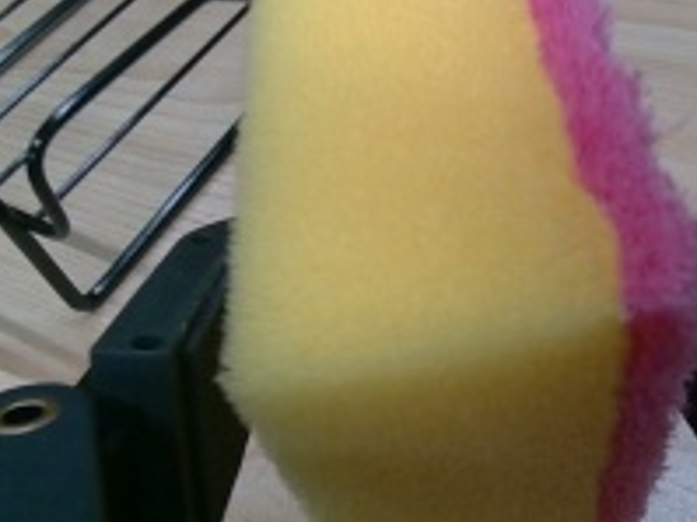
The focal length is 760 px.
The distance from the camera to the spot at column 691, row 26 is 0.217 meters.
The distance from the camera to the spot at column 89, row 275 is 0.205 meters.
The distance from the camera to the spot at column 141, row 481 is 0.075 meters.
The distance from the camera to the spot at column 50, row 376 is 0.187 meters.
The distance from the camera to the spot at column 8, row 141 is 0.248 meters.
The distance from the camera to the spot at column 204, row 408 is 0.076 meters.
